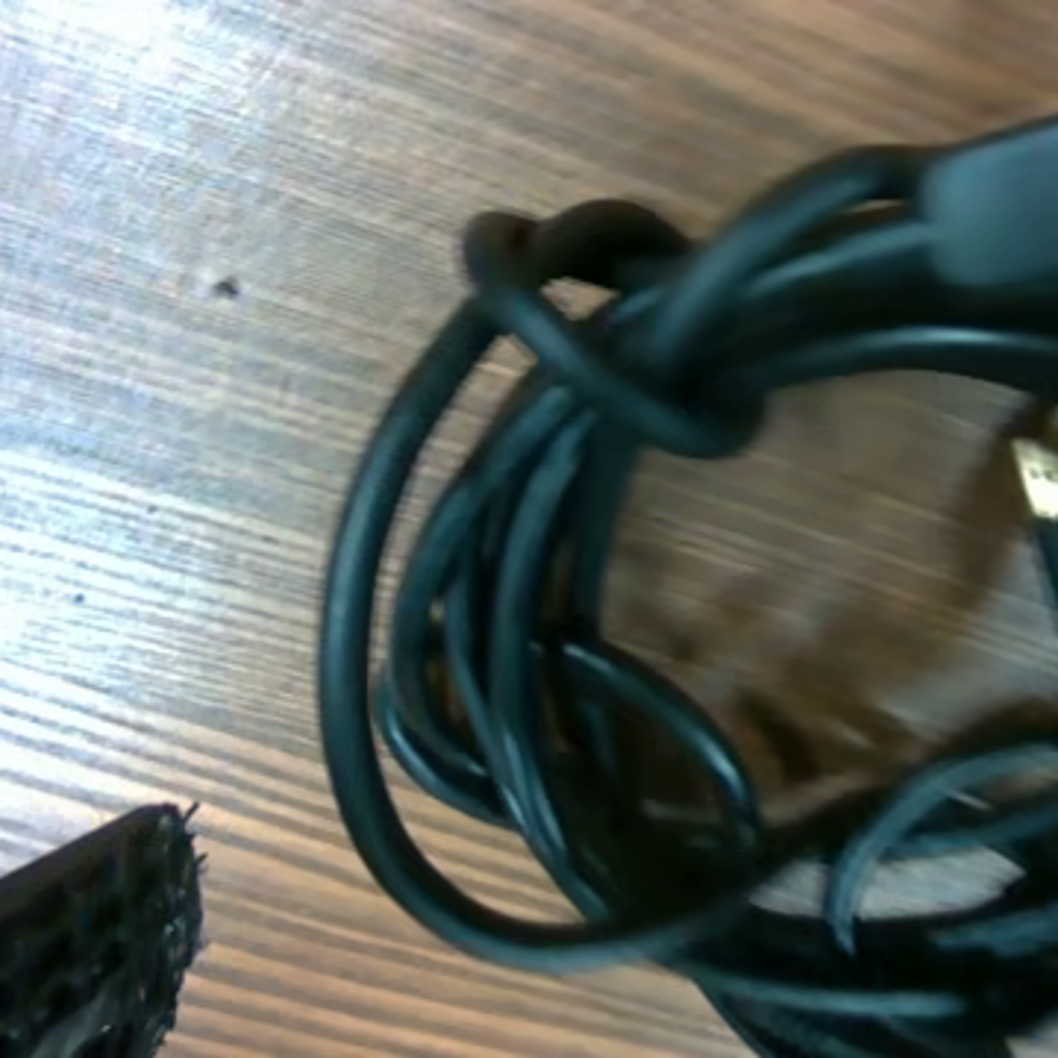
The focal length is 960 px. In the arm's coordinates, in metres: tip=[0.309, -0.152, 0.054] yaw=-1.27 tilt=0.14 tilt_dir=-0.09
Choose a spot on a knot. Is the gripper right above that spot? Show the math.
Knot: pixel (606, 239)
Spot straight below the gripper: (633, 657)
Offset right in the picture ≈ -0.004 m
Offset up in the picture ≈ 0.059 m
Picture right, in the arm's axes = (cos(yaw), sin(yaw)) = (cos(-1.27), sin(-1.27)) = (0.296, -0.955)
Picture up, in the arm's axes = (-sin(yaw), cos(yaw)) = (0.955, 0.296)
Move = offset right × picture right + offset up × picture up = -0.004 × (0.296, -0.955) + 0.059 × (0.955, 0.296) = (0.055, 0.021) m
Goal = tip + move = (0.309, -0.152) + (0.055, 0.021) = (0.364, -0.131) m
Length of the move = √(0.055² + 0.021²) = 0.059 m
Lined up (within 0.02 m)? 0.059 ≥ 0.02, so no
